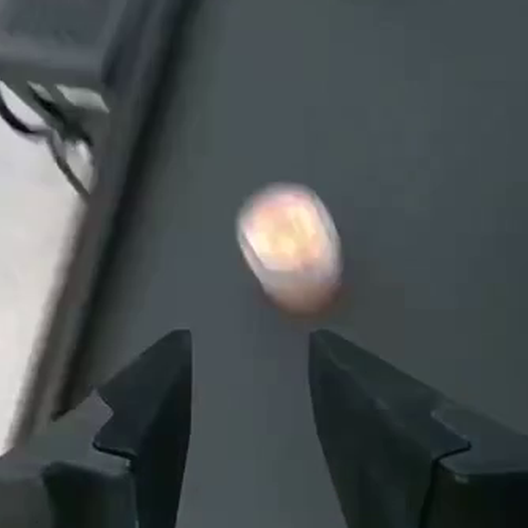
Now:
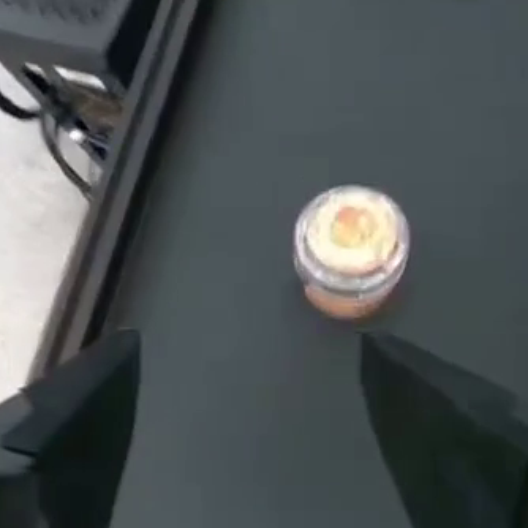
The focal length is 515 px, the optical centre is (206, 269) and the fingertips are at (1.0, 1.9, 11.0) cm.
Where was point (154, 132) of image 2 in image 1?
[136, 142]
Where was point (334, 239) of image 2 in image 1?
[268, 239]
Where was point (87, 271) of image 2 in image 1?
[77, 281]
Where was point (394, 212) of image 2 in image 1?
[316, 215]
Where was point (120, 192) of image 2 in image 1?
[101, 204]
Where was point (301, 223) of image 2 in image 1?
[243, 221]
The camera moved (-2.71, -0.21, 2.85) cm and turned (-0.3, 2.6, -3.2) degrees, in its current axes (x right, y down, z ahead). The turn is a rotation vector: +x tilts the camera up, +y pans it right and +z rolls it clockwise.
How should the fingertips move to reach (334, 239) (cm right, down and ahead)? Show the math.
Same point in image 1: (268, 239)
Lens distortion: small
Without the rotation = (268, 239) rotated by (0.3, -2.6, 3.2) degrees = (246, 239)
Shift in x = 246 - 334 = -88 px
Pixels from centre = 246 - 206 = 40 px
Depth = (focal length · move right - pixels from centre · move ahead) / shift = (515 · (-2.71) - 40 · 2.85) / (-88) = (-1395.65 - 114) / (-88) = -1509.65 / (-88) = 17.2 cm
Right of the camera = (x - centre x) · depth / focal length = (334 - 206) · 17.2 / 515 = 4.3 cm
Down from the camera = (y - centre y) · depth / focal length = (239 - 269) · 17.2 / 515 = -1.0 cm
From the fingertips = (right, down, depth) - fingertips = (4.3, -1.0, 17.2) - (1.0, 1.9, 11.0) = (3.3, -2.9, 6.2) cm
Between the fingers? no
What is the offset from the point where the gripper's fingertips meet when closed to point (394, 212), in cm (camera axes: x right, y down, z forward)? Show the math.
Same point in image 1: (316, 215)
Lens distortion: small
Without the rotation = (316, 215) rotated by (0.3, -2.6, 3.2) degrees = (295, 218)
Shift in x = 295 - 394 = -99 px
Pixels from centre = 295 - 206 = 89 px
Depth = (focal length · move right - pixels from centre · move ahead) / shift = (515 · (-2.71) - 89 · 2.85) / (-99) = (-1395.65 - 253.65) / (-99) = -1649.3 / (-99) = 16.7 cm
Right of the camera = (x - centre x) · depth / focal length = (394 - 206) · 16.7 / 515 = 6.1 cm
Down from the camera = (y - centre y) · depth / focal length = (212 - 269) · 16.7 / 515 = -1.8 cm
From the fingertips = (right, down, depth) - fingertips = (6.1, -1.8, 16.7) - (1.0, 1.9, 11.0) = (5.1, -3.7, 5.7) cm
Between the fingers? no
